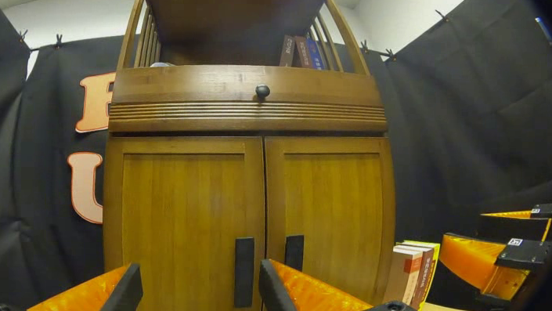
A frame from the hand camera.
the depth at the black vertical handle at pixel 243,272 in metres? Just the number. 0.369
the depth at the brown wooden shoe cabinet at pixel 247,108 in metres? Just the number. 0.460
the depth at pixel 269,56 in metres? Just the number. 0.973
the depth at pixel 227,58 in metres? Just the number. 0.939
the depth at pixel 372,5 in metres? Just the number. 1.912
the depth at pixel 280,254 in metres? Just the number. 0.418
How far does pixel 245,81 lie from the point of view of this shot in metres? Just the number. 0.479
